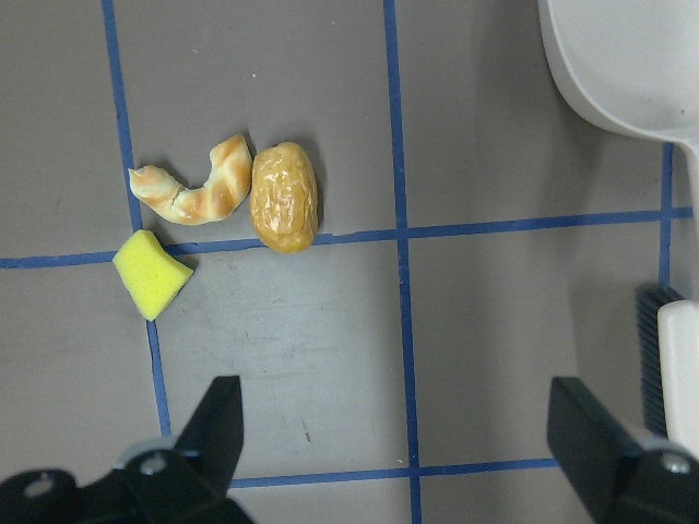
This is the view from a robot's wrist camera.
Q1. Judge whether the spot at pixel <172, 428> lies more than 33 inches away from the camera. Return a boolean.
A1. False

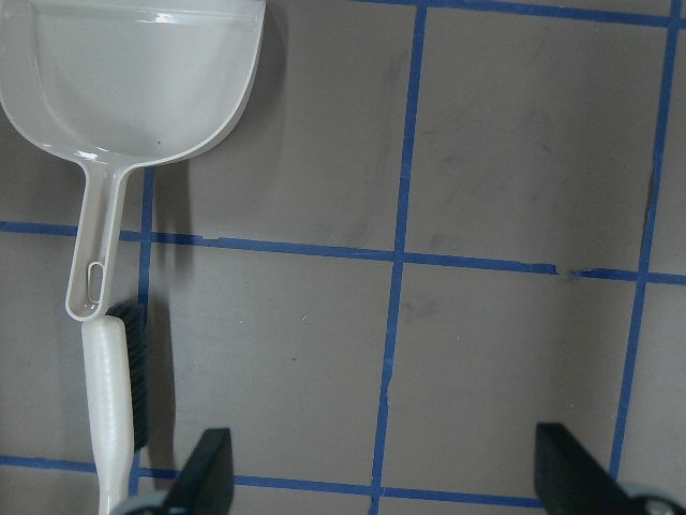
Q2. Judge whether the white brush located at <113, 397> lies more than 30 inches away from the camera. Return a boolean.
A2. False

